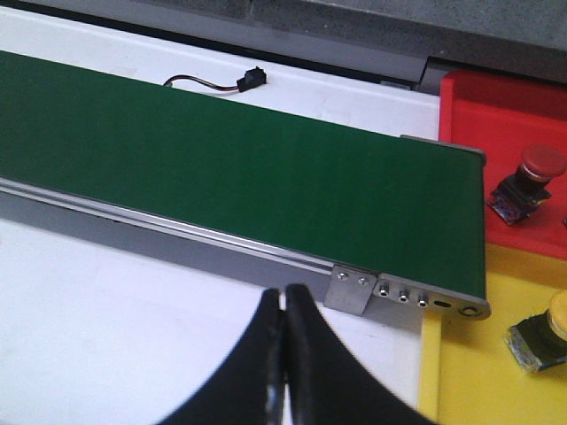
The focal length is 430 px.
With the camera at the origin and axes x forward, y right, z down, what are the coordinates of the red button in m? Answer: (0.377, 0.221, -0.037)
